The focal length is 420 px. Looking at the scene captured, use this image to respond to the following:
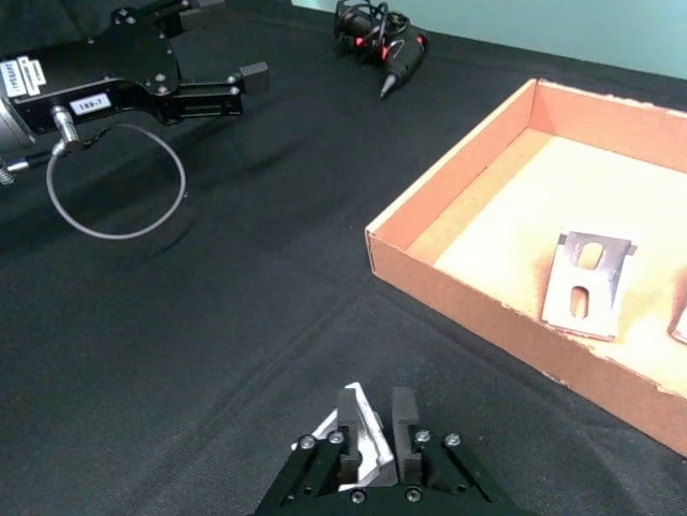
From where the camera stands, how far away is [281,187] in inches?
13.49

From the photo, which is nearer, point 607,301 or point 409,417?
point 409,417

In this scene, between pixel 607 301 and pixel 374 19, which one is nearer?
pixel 607 301

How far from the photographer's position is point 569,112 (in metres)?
0.319

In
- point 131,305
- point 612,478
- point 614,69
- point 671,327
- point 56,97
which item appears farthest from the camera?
point 614,69

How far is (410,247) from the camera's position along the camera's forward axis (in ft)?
0.912

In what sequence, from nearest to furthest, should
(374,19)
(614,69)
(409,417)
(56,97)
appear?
(409,417)
(56,97)
(614,69)
(374,19)

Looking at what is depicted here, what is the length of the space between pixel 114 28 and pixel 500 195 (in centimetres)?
27.7

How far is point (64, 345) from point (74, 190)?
172 mm

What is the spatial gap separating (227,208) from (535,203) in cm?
22.8

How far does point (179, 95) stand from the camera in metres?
0.258

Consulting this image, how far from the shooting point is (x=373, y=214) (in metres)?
0.308

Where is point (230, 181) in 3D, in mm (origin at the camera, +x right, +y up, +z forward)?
(-95, 66, 357)

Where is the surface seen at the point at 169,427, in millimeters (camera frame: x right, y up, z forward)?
(-91, -88, 220)

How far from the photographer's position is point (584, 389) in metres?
0.197

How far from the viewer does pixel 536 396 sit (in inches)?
8.08

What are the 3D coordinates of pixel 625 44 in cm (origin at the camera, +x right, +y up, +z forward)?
(28.9, 21.9, 42.8)

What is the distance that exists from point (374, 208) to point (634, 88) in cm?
26.3

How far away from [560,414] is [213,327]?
195 mm

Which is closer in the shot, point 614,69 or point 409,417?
point 409,417

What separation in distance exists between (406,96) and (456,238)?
197 millimetres

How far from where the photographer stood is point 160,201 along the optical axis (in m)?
0.350

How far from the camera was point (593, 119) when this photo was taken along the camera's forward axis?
0.311 metres
